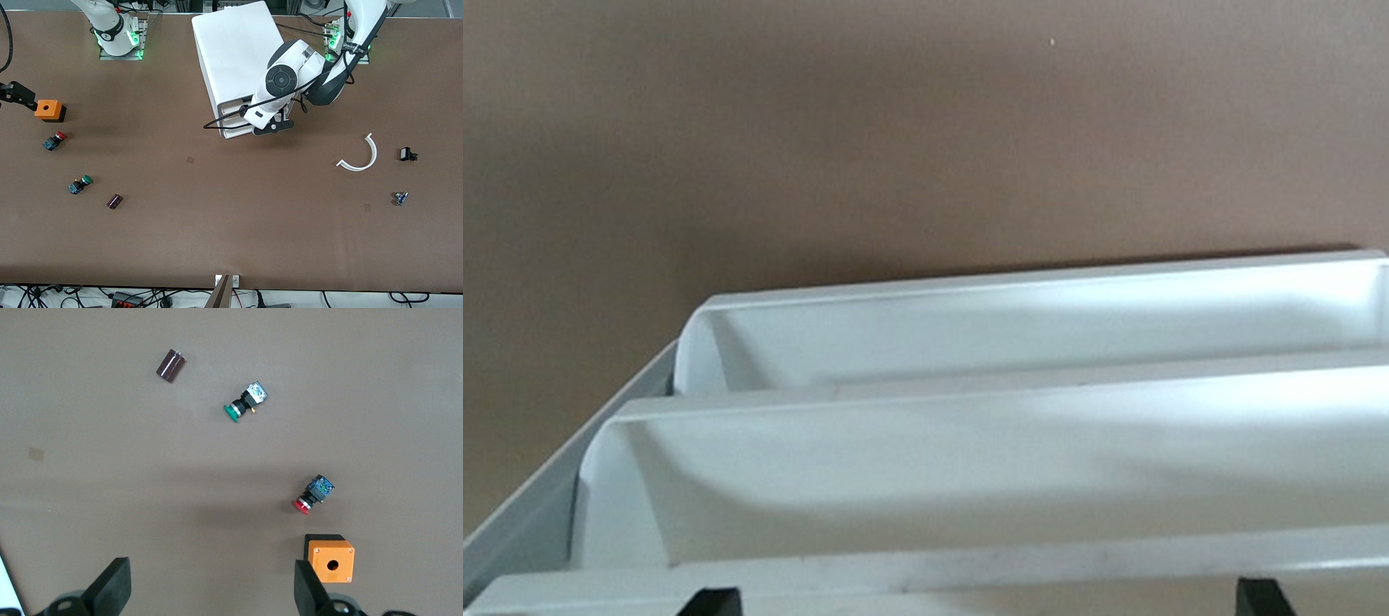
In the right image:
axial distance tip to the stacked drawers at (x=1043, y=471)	85 millimetres
